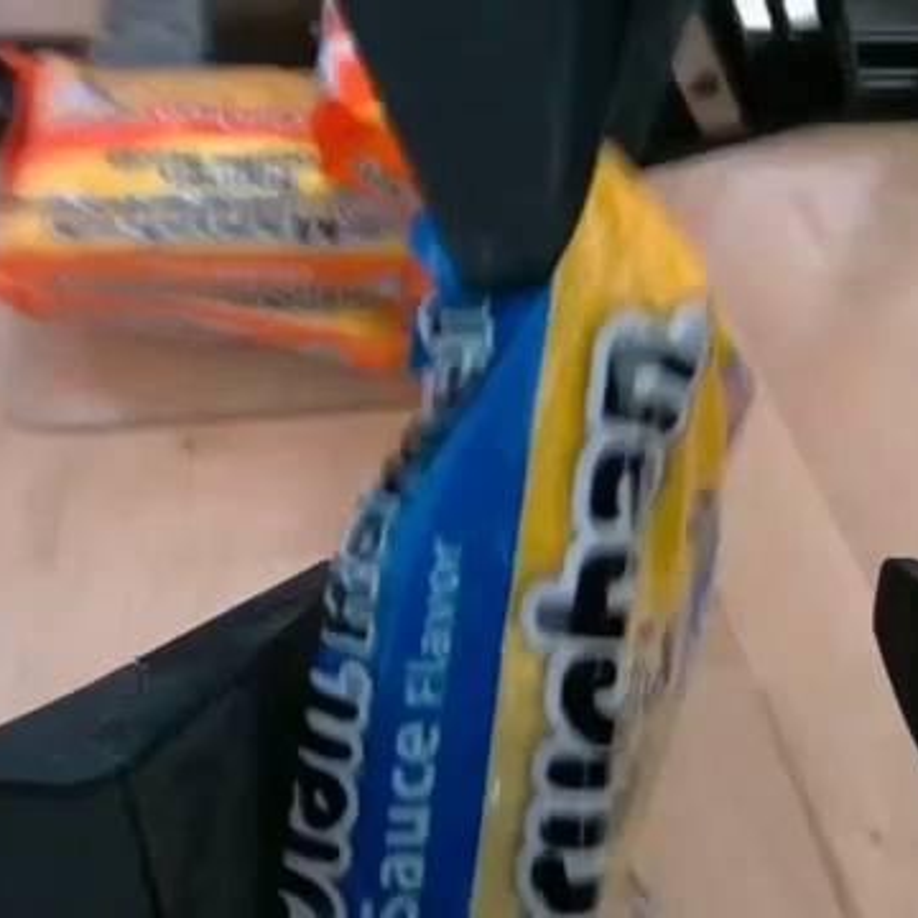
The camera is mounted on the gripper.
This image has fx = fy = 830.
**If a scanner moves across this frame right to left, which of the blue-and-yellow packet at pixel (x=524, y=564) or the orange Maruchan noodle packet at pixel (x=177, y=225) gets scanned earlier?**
the blue-and-yellow packet

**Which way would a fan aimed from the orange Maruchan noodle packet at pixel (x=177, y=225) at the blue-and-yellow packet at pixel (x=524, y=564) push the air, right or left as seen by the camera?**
right

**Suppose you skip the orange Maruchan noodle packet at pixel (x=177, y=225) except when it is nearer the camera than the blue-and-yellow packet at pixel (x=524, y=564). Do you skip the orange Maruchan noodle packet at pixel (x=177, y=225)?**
yes

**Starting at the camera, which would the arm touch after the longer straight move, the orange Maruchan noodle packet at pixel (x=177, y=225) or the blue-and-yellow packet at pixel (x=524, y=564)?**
the orange Maruchan noodle packet

